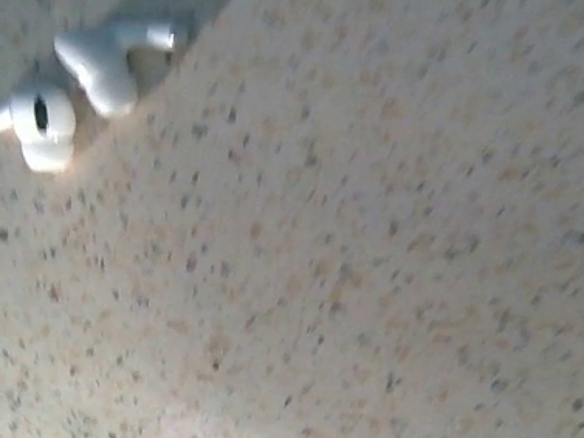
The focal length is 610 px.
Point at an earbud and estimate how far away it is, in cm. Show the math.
Position in the image: (90, 53)
Edge pixels: (116, 22), (135, 104)
Size in the image = sqrt((135 - 116)^2 + (104 - 22)^2) = 84 px
True size ≈ 2.0 cm
Distance = focal length * true size / size in the image = 610 * 2.0 / 84 = 14.5 cm
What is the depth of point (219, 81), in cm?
15.3
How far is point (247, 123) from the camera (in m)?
0.15
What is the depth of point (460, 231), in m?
0.14
